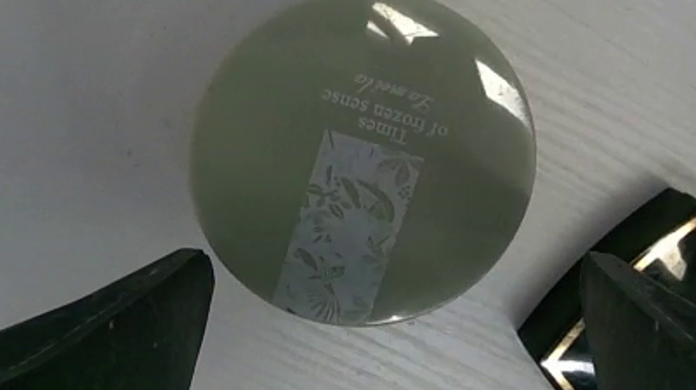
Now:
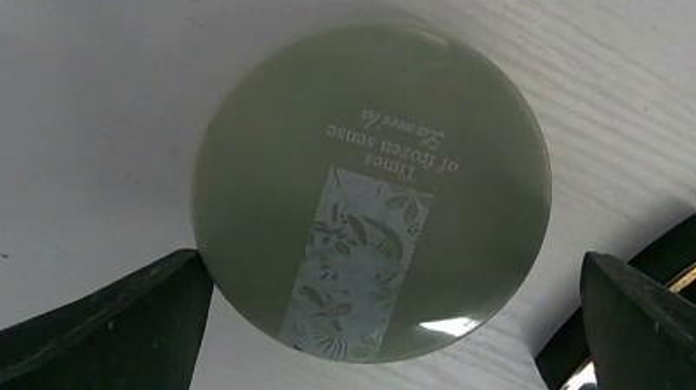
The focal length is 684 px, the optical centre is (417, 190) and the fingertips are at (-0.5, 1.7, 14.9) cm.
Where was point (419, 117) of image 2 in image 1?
[410, 81]
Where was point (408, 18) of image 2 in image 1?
out of view
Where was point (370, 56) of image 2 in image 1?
[364, 21]
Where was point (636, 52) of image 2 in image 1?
[611, 31]
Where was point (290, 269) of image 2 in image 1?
[285, 232]
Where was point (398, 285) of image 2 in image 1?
[389, 247]
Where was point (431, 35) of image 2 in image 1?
[421, 3]
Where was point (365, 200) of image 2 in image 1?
[358, 163]
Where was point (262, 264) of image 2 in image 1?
[258, 226]
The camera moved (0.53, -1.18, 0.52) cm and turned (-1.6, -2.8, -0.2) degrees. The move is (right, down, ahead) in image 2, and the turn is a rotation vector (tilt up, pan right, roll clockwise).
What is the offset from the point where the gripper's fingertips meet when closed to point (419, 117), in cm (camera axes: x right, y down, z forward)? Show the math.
Match in image 1: (410, 81)
Lens distortion: small
Corrected for the turn = (410, 81) rotated by (1.6, 2.8, 0.2) degrees = (444, 61)
Parallax in y = 61 - 117 = -56 px
Pixels from centre = 61 - 190 = -129 px
Depth = (focal length * move down - pixels from centre * move ahead) / parallax = (684 * (-1.18) - (-129) * 0.52) / (-56) = (-807.12 - (-67.08)) / (-56) = -740.04 / (-56) = 13.2 cm
Right of the camera = (x - centre x) * depth / focal length = (419 - 417) * 13.2 / 684 = 0.0 cm
Down from the camera = (y - centre y) * depth / focal length = (117 - 190) * 13.2 / 684 = -1.4 cm
Offset = (right, down, depth) - fingertips = (0.0, -1.4, 13.2) - (-0.5, 1.7, 14.9) = (0.5, -3.1, -1.7) cm
Between the fingers? no
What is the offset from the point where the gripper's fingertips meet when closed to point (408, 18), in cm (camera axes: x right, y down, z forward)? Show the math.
Match in image 1: out of view, so can't triangulate
Depth ~ 15.8 cm
Right of the camera = (x - centre x) * depth / focal length = (408 - 417) * 15.8 / 684 = -0.2 cm
Down from the camera = (y - centre y) * depth / focal length = (18 - 190) * 15.8 / 684 = -4.0 cm
Offset = (right, down, depth) - fingertips = (-0.2, -4.0, 15.8) - (-0.5, 1.7, 14.9) = (0.3, -5.7, 0.9) cm
Between the fingers? no
